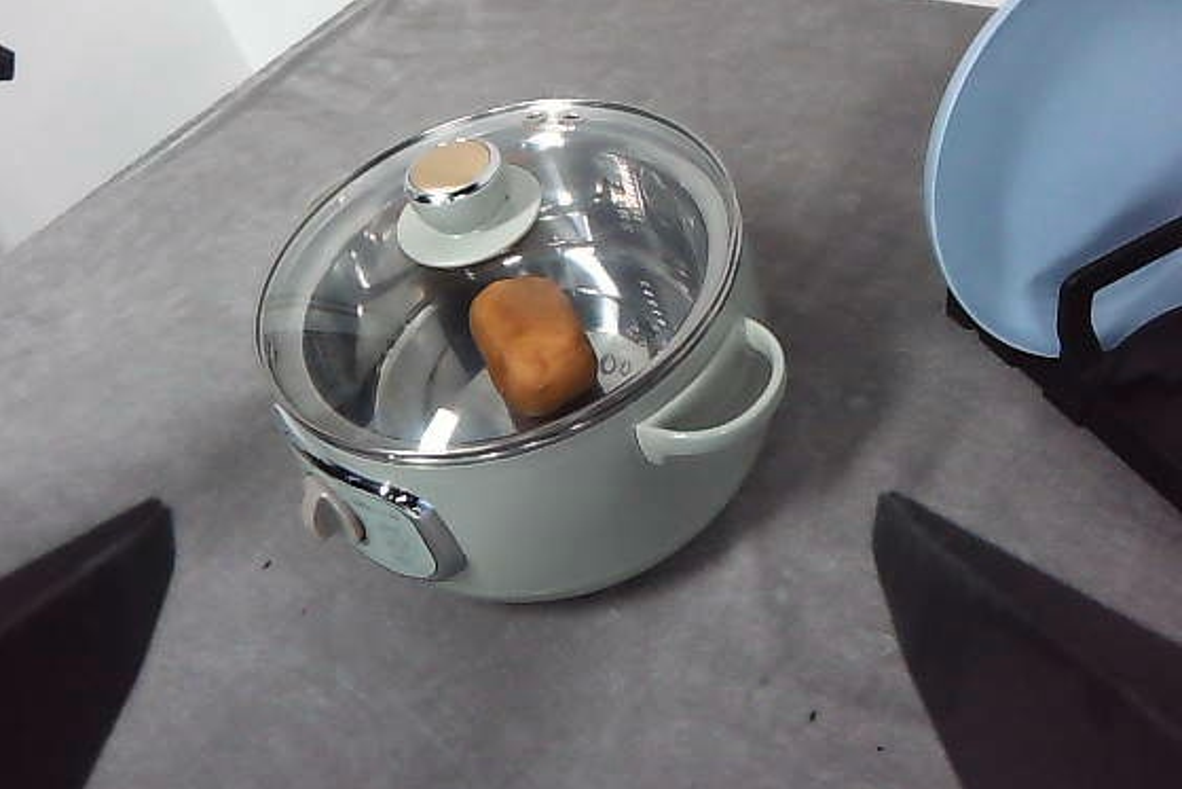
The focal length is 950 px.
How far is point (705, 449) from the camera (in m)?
0.376
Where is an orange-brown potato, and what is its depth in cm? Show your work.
Position in the image: (527, 326)
Edges: (488, 365), (578, 320)
Span in the image = √((578 - 488)² + (365 - 320)²) = 101 px
Actual span ≈ 5.1 cm
Distance = focal length · actual span / span in the image = 950 · 5.1 / 101 = 48.0 cm
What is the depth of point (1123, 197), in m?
0.470
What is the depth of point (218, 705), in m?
0.486
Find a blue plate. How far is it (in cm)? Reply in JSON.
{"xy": [1051, 168], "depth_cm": 45.9}
